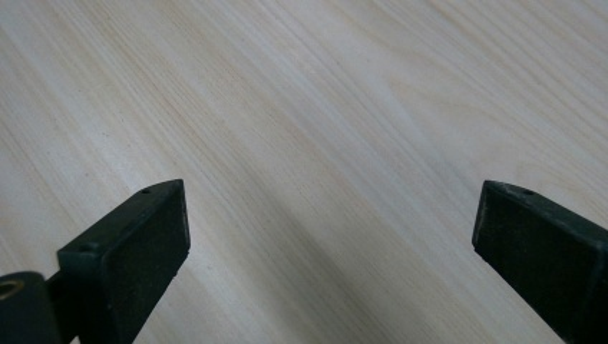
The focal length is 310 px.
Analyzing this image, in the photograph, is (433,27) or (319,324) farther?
(433,27)

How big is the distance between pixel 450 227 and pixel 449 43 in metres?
0.097

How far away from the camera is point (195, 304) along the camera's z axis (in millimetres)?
137

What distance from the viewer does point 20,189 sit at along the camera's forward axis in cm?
14.8

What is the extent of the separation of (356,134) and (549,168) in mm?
95

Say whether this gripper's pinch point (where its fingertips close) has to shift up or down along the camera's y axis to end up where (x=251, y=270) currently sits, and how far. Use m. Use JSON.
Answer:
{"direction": "down", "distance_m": 0.038}

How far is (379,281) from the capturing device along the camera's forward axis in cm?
13.9

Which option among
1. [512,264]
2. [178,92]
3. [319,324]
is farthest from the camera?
[178,92]

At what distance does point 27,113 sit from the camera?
15.6cm

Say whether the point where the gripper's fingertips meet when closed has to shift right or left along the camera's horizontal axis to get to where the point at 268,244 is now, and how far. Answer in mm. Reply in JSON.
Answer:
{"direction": "left", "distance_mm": 25}

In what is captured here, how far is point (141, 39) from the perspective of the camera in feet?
0.544

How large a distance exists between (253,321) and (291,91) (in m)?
0.110

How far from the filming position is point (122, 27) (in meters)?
0.167

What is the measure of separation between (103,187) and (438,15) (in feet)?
0.635

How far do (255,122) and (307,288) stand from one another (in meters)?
0.082

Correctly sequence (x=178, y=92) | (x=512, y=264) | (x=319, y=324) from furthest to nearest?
(x=178, y=92), (x=319, y=324), (x=512, y=264)

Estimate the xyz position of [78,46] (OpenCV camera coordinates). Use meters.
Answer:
(-0.120, -0.067, 0.165)

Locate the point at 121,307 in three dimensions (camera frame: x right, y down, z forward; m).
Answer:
(-0.036, 0.027, 0.062)

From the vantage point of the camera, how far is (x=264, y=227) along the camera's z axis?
0.474ft

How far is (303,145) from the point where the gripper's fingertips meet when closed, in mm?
46

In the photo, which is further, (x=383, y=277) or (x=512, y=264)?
(x=383, y=277)

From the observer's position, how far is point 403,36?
166mm

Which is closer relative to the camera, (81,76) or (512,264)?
(512,264)

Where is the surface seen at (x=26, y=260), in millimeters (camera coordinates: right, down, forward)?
(-126, 40, 141)

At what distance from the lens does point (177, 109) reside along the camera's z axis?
15.7cm

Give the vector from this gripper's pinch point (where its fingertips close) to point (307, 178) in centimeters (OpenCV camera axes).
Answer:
(-0.7, -0.3, 3.7)

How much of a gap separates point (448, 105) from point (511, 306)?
97 mm
